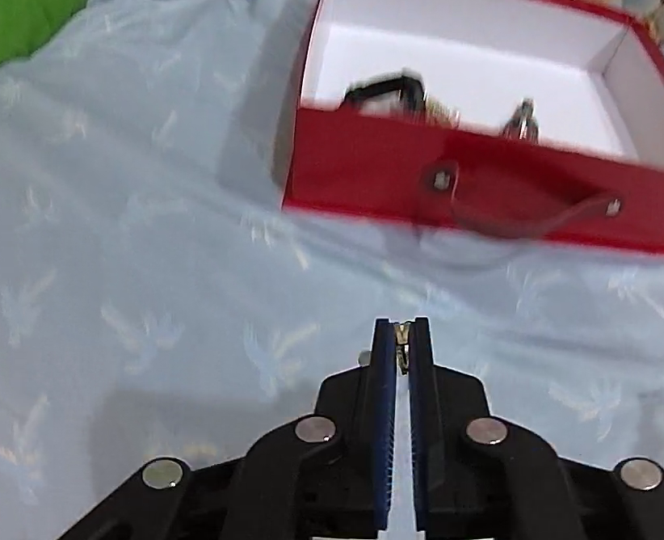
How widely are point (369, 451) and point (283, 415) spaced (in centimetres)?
17.4

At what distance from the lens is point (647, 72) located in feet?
1.269

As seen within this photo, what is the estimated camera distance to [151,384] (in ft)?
0.811

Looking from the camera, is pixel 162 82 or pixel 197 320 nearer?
pixel 197 320

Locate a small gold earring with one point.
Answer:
[401, 335]

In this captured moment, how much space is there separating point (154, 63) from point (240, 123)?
4.66 inches

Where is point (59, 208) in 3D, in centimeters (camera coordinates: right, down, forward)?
(-19.1, -3.6, 30.7)

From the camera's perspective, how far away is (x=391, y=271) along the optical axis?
0.309 metres

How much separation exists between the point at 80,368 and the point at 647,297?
38.1 cm

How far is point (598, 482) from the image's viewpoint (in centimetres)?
6.8

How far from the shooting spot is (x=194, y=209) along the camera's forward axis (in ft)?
1.058

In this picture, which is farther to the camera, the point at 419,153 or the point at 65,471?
the point at 419,153

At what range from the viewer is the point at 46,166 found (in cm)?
32.8

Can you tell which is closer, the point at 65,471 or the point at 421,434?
the point at 421,434

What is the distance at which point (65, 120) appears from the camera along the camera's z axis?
0.360 m

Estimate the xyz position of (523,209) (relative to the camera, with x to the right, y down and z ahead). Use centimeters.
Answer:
(13.1, -4.0, 32.0)

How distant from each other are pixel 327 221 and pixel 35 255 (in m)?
0.199

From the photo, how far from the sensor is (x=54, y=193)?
0.315 m

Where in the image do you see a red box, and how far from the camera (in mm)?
(482, 196), 312 mm
